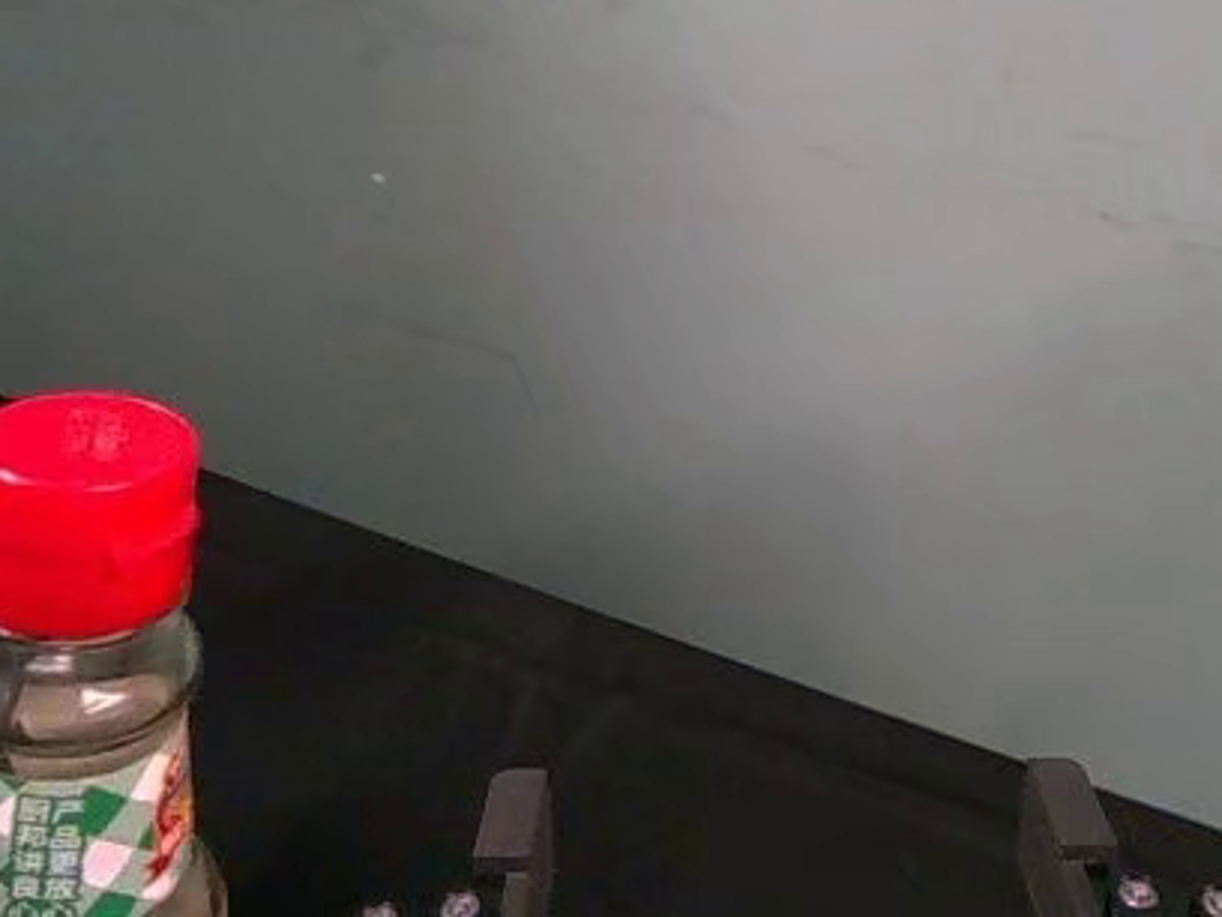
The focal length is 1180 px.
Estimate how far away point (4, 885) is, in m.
0.17
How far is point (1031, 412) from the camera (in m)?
0.67
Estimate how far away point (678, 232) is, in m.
0.69
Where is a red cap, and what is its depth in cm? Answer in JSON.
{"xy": [79, 483], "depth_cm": 15.4}
